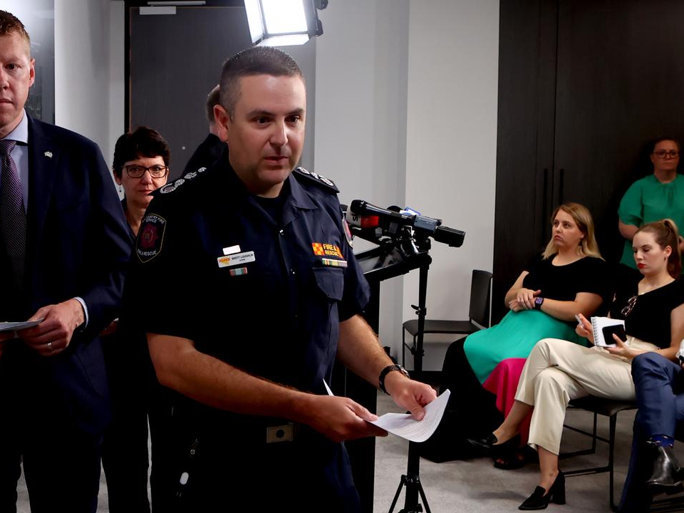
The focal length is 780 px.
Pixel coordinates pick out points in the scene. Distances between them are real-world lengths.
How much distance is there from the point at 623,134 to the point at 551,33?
832mm

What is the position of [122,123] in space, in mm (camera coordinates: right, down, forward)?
(-1575, -955, 5597)

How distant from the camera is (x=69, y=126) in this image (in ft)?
14.0

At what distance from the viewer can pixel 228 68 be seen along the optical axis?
55.0 inches

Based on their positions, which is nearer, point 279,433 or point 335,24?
point 279,433

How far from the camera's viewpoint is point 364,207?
219cm

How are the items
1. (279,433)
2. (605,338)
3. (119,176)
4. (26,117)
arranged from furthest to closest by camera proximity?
(605,338) > (119,176) > (26,117) > (279,433)

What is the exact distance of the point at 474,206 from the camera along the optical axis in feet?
17.7

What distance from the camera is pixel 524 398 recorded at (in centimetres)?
360

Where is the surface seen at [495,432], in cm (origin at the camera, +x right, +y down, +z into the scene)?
(72, 82, 366)

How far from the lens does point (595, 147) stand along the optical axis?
5.29m

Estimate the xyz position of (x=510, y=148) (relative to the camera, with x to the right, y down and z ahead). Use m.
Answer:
(1.15, -0.74, 5.34)

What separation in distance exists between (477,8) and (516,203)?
1342 millimetres

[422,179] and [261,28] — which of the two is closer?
[261,28]

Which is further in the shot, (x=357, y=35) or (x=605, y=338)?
(x=357, y=35)

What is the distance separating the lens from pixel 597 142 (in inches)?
209

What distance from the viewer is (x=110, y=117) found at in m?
5.60

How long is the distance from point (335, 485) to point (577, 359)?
2364 mm

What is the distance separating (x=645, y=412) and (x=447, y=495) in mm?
898

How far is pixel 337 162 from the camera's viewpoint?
5.59 m

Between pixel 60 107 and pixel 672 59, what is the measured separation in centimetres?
390

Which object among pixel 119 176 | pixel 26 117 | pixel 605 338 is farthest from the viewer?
pixel 605 338

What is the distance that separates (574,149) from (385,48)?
4.91 ft
